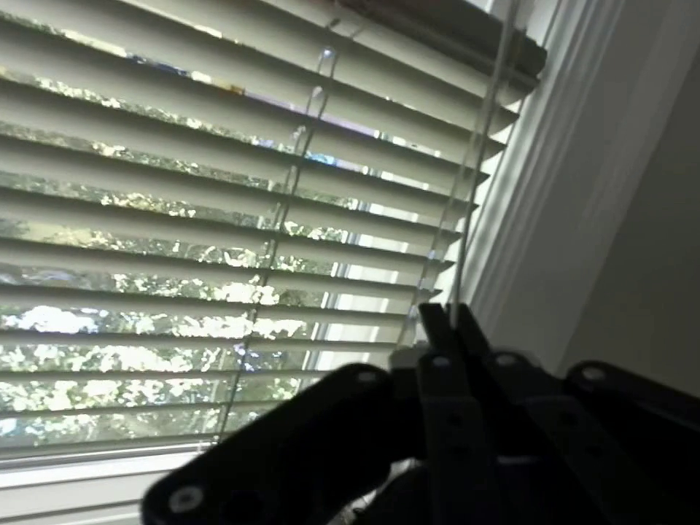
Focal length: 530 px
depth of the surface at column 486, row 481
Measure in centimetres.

8.0

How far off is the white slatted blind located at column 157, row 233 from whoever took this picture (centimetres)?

28.4

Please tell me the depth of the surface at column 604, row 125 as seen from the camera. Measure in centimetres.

32.6

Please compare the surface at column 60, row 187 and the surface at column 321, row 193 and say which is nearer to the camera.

surface at column 60, row 187

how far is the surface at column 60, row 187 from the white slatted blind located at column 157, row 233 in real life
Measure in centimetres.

5.2

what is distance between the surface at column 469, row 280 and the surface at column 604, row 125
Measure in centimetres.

12.5

